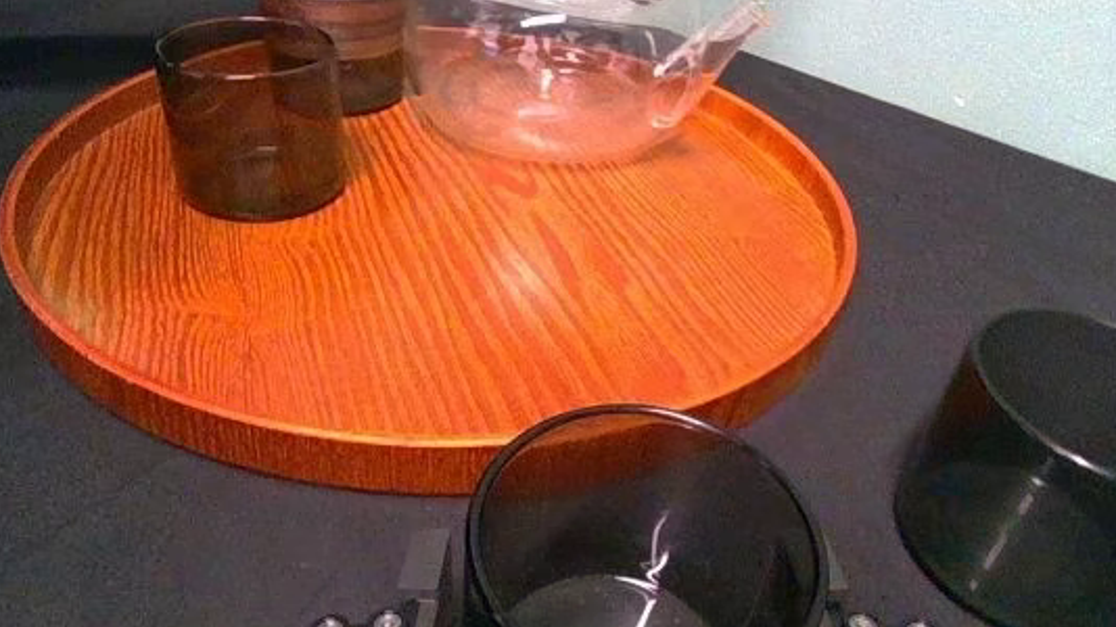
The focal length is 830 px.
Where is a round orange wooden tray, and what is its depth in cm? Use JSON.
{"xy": [437, 274], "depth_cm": 30.5}
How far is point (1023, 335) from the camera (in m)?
0.224
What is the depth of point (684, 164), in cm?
39.7
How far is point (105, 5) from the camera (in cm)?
51.1
